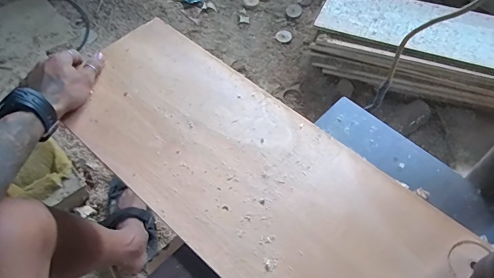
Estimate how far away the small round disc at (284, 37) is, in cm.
124.7
